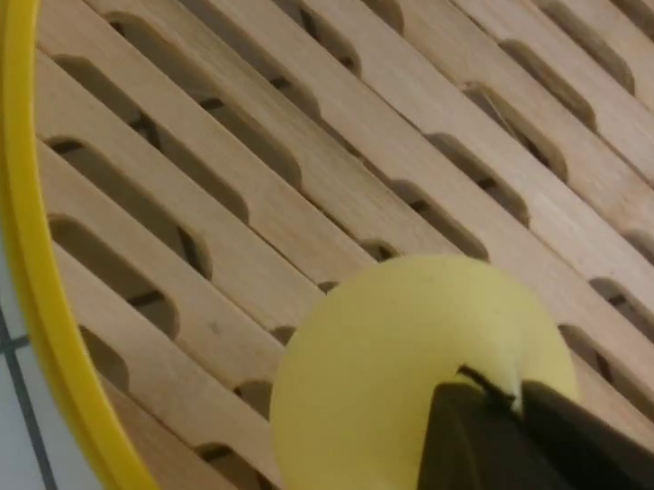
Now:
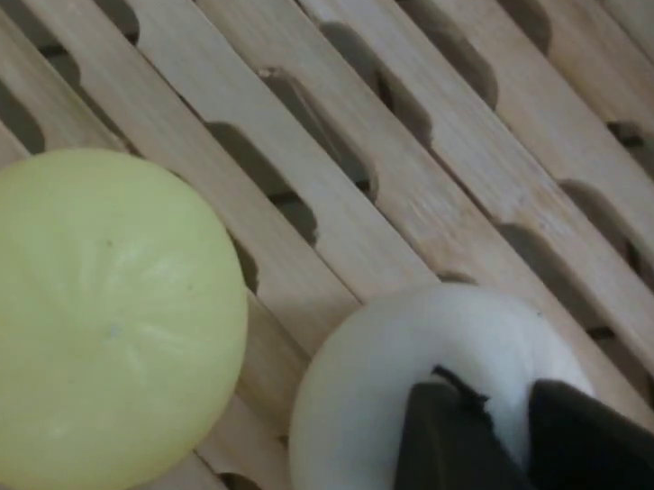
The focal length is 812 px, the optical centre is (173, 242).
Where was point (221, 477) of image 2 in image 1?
hidden
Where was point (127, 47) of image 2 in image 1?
[353, 80]
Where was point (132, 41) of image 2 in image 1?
[357, 75]
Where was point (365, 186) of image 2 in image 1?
[555, 168]
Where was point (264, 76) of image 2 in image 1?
[464, 89]
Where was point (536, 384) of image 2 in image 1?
on the gripper
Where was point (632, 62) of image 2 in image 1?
out of view
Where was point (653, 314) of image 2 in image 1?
out of view
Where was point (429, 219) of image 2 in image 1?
[606, 189]
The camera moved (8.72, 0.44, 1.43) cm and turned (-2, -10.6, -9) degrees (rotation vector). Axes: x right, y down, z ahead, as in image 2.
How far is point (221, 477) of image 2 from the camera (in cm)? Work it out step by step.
In image 1: hidden, so can't triangulate
Depth ~ 15.3 cm
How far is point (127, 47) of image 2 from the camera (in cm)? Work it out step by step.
In image 1: (353, 80)
Lens distortion: small
Without the rotation = (353, 80) rotated by (2, 10.6, 9) degrees = (549, 84)
Shift in x = 549 - 127 = 422 px
Pixels from centre = 549 - 173 = 376 px
Depth = (focal length * move right - pixels from centre * move ahead) / shift = (812 * 8.72 - 376 * 1.43) / 422 = (7080.64 - 537.68) / 422 = 6542.96 / 422 = 15.5 cm
